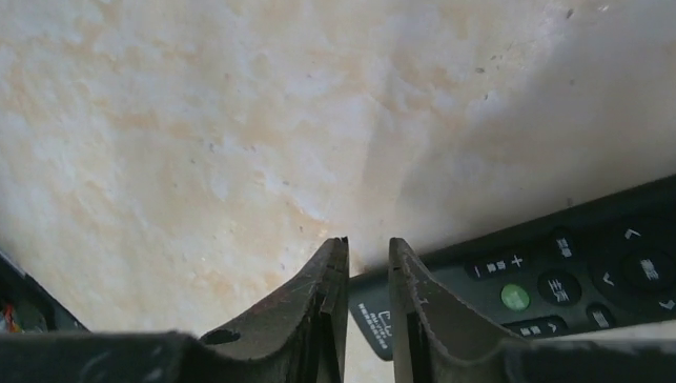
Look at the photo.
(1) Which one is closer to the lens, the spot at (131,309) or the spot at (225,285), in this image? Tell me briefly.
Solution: Going with the spot at (225,285).
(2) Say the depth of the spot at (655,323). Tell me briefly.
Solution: 5.1 in or so.
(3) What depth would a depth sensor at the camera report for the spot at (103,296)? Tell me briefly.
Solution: The spot at (103,296) sits about 14.8 in away.
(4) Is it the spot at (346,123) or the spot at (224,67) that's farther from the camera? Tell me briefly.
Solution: The farther one is the spot at (224,67).
